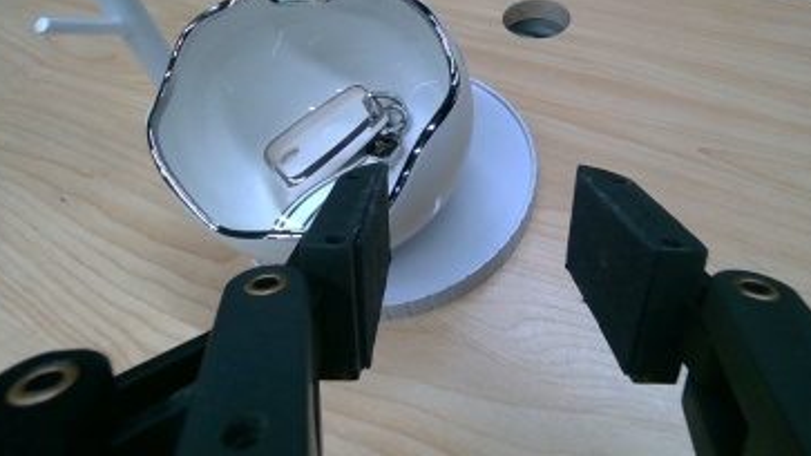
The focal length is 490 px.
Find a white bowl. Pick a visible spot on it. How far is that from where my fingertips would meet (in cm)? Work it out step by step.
Where the fingertips would meet: at (480, 215), depth ~ 11.2 cm
White bowl: at (316, 79), depth ~ 26.5 cm
Forward = object depth - fingertip depth = 26.5 - 11.2 = 15.3 cm
Right of the fingertips ~ -7.7 cm
Down from the fingertips ~ -6.5 cm
Distance = sqrt(forward**2 + right**2 + down**2) = sqrt(15.3**2 + (-7.7)**2 + (-6.5)**2) = 18.3 cm
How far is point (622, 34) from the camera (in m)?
0.337
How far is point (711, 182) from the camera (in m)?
0.258
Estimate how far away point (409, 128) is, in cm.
26.1
